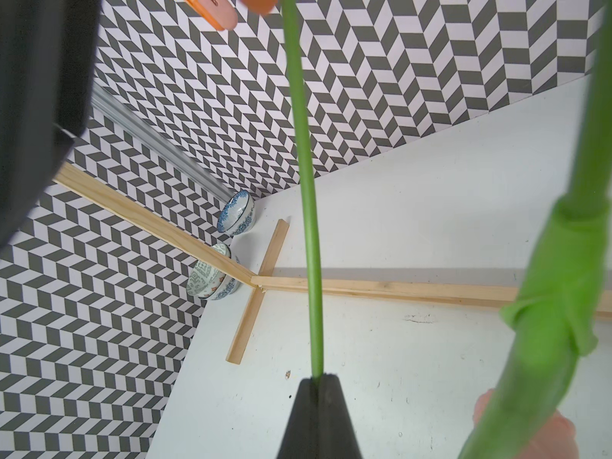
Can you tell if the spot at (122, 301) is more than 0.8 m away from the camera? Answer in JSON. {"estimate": false}
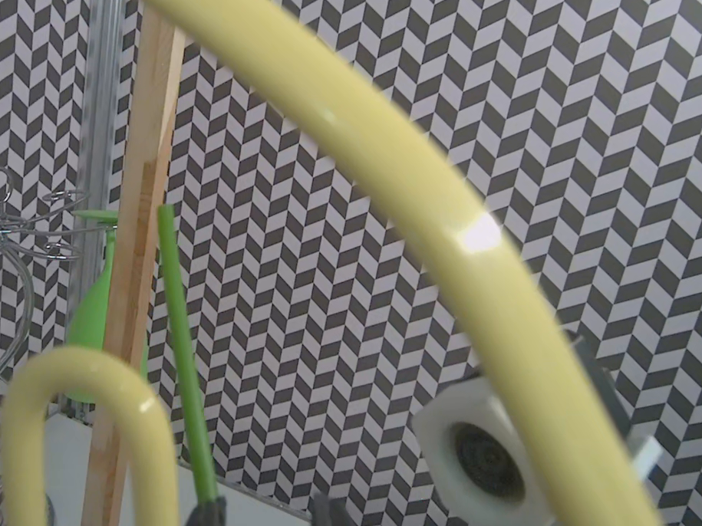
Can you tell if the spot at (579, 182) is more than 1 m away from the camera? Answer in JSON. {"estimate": false}
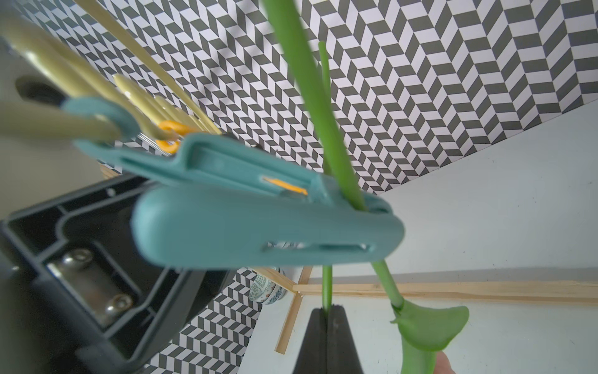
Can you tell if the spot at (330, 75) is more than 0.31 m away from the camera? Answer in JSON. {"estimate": true}
